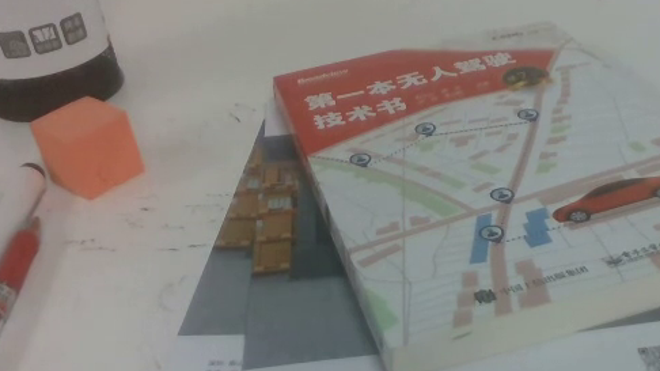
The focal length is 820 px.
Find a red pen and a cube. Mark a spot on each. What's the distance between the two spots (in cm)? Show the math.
Red pen: at (29, 246), depth ≈ 39.1 cm
Cube: at (86, 140), depth ≈ 41.6 cm
Offset in the image plane ≈ 5.8 cm
Depth offset = 41.6 − 39.1 = 2.5 cm
Straight-line distance = √(offset in the image plane² + depth offset²) = √(5.8² + 2.5²) = 6.3 cm
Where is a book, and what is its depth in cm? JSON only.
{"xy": [515, 196], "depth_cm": 38.2}
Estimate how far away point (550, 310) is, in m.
0.319
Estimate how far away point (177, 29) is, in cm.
63.9
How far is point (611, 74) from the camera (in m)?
0.483
